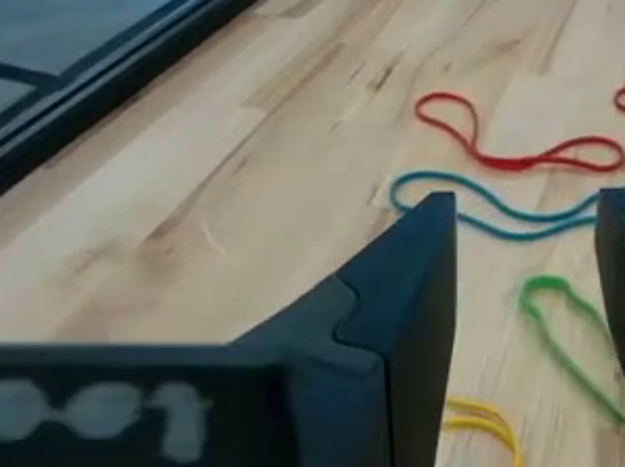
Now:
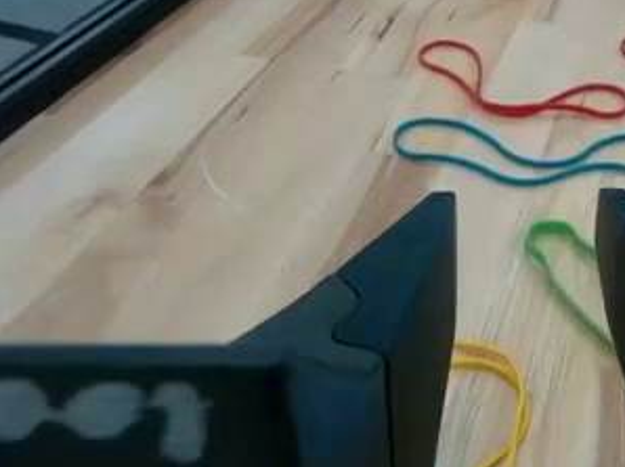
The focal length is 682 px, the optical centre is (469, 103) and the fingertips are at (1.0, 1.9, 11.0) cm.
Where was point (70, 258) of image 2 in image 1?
[69, 313]
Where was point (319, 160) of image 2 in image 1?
[317, 213]
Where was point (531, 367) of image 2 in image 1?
[526, 427]
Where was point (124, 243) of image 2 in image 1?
[123, 298]
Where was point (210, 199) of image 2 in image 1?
[209, 254]
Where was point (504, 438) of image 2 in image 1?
out of view
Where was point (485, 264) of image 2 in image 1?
[481, 319]
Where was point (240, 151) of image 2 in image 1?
[239, 204]
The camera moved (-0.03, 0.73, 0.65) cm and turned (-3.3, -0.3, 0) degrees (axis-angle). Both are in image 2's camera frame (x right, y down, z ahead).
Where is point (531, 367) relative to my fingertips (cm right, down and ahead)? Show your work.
Same point in image 1: (526, 427)
Lens distortion: small, but the shift is too small to rely on once the turn is undone
Depth by eye ≈ 24.6 cm
Right of the camera = (x − centre x) × depth / focal length = (531 − 469) × 24.6 / 682 = 2.2 cm
Down from the camera = (y − centre y) × depth / focal length = (367 − 103) × 24.6 / 682 = 9.5 cm
From the fingertips = (right, down, depth) − fingertips = (2.2, 9.5, 24.6) − (1.0, 1.9, 11.0) = (1.2, 7.6, 13.6) cm
Between the fingers? no
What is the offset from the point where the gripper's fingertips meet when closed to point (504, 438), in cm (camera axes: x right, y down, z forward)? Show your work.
Same point in image 1: out of view, so can't triangulate
Depth by eye ≈ 22.5 cm
Right of the camera ≈ 1.1 cm
Down from the camera ≈ 11.2 cm
From the fingertips = (right, down, depth) − fingertips = (1.1, 11.2, 22.5) − (1.0, 1.9, 11.0) = (0.1, 9.3, 11.5) cm
Between the fingers? no
